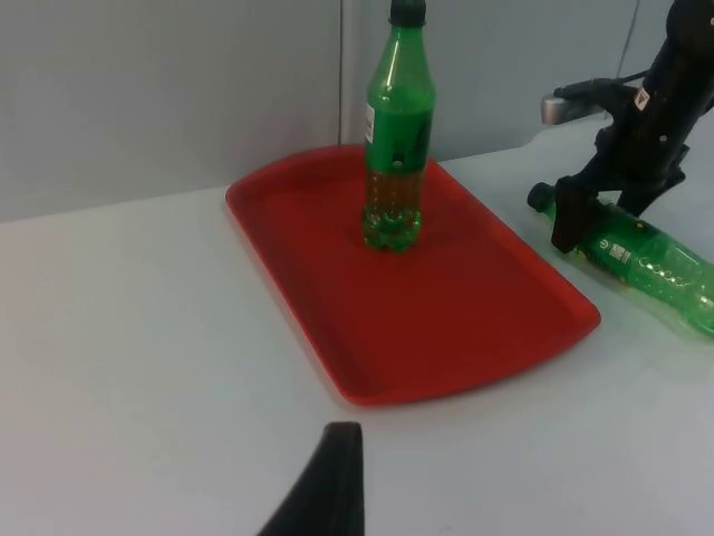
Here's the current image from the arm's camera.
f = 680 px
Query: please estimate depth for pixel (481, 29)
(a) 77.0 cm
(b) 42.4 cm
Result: a
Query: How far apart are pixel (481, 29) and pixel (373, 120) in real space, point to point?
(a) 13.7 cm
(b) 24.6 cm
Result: b
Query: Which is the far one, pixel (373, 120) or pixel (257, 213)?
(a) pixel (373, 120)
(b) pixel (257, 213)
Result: b
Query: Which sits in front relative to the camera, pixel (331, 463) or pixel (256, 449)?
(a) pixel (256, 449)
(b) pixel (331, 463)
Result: b
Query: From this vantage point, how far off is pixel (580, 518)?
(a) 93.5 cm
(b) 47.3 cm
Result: b
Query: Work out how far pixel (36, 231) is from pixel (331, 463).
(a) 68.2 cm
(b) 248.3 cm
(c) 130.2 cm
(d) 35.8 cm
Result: a
